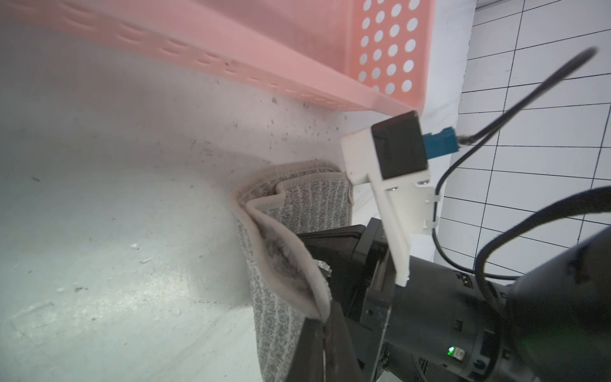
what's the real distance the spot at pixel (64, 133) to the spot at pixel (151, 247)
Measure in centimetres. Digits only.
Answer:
6.5
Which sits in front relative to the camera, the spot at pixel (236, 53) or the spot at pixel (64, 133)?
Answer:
spot at pixel (236, 53)
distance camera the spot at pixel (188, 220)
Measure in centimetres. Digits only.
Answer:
13.9
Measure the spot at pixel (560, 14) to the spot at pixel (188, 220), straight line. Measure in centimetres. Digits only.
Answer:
76.1
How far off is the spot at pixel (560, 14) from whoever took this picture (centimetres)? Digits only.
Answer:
44.3
